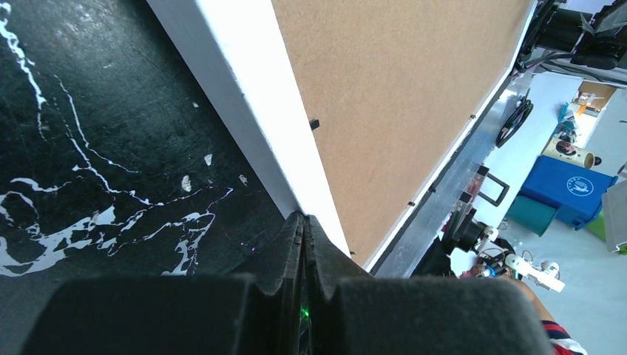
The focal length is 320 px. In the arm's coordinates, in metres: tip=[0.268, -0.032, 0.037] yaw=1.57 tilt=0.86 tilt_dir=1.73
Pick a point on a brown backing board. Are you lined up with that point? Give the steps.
Brown backing board: at (399, 62)
Going straight down, the gripper lands at: (269, 196)
Gap right in the picture ≈ 0.080 m
Gap up in the picture ≈ 0.047 m
Picture right, in the arm's axes = (cos(yaw), sin(yaw)) = (cos(1.57), sin(1.57)) = (0.001, 1.000)
Picture up, in the arm's axes = (-sin(yaw), cos(yaw)) = (-1.000, 0.001)
Move = gap right × picture right + gap up × picture up = 0.080 × (0.001, 1.000) + 0.047 × (-1.000, 0.001) = (-0.047, 0.080) m
Goal = tip + move = (0.268, -0.032) + (-0.047, 0.080) = (0.221, 0.048) m
Length of the move = √((-0.047)² + 0.080²) = 0.093 m
Lined up (within 0.02 m)? 0.093 ≥ 0.02, so no
